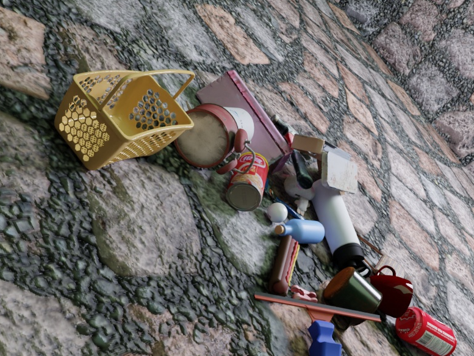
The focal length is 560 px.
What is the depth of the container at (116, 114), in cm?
84.8
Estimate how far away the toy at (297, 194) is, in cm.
124.2
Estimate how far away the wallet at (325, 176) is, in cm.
140.7
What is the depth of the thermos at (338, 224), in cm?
125.2
